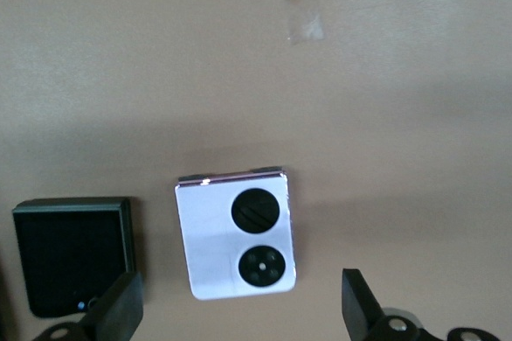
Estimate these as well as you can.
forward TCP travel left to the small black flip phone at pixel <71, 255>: 65 mm.
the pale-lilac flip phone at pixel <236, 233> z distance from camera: 231 mm.
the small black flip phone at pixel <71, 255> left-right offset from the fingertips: 123 mm to the left.
